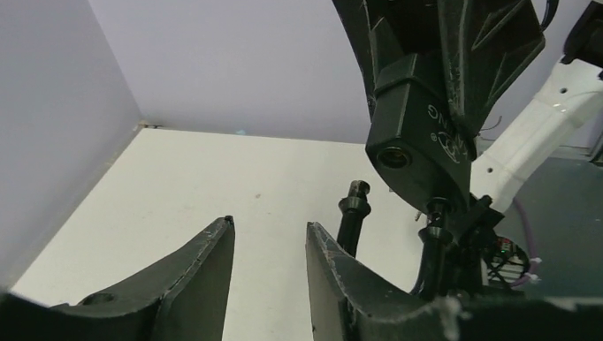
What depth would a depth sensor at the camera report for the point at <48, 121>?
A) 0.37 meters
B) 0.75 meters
B
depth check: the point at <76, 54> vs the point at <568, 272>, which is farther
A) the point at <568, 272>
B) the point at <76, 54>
B
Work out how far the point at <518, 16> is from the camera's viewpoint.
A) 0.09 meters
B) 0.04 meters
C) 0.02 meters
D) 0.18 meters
D
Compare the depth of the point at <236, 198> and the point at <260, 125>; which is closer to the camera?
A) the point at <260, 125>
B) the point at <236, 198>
B
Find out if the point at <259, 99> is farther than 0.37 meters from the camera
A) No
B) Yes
B
